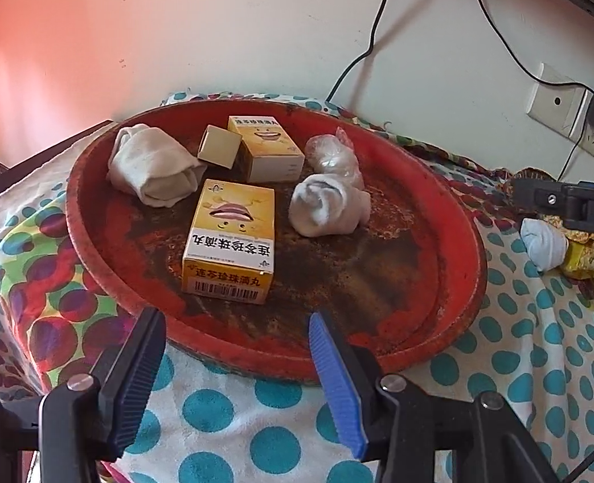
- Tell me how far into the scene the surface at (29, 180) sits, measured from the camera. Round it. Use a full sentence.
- From the viewpoint of this photo, the surface at (29, 180) is 45 centimeters away.
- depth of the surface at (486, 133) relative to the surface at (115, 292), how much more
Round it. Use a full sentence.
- In this image, the surface at (486, 133) is behind the surface at (115, 292) by roughly 32 centimeters.
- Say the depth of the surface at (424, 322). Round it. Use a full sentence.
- The estimated depth of the surface at (424, 322) from the camera is 23 centimeters.
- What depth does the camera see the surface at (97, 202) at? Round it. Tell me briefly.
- The scene depth at the surface at (97, 202) is 22 centimeters.
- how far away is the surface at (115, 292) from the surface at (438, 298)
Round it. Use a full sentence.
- The 3D distance between the surface at (438, 298) and the surface at (115, 292) comes to 22 centimeters.
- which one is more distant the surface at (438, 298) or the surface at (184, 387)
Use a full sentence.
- Looking at the surface at (438, 298) and the surface at (184, 387), the one further back is the surface at (438, 298).
